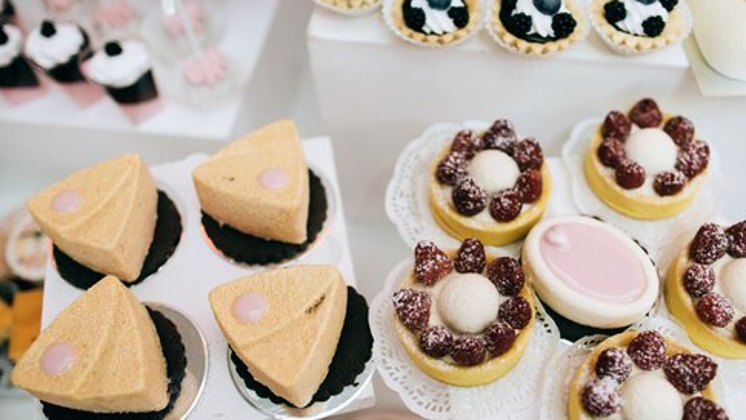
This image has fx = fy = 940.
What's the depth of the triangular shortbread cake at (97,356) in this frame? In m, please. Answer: 0.501 meters
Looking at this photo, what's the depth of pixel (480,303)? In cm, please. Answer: 51.9 centimeters
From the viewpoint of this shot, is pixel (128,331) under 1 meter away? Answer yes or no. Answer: Yes
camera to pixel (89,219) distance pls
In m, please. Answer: 0.548 meters
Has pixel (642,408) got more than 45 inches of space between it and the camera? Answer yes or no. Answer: No
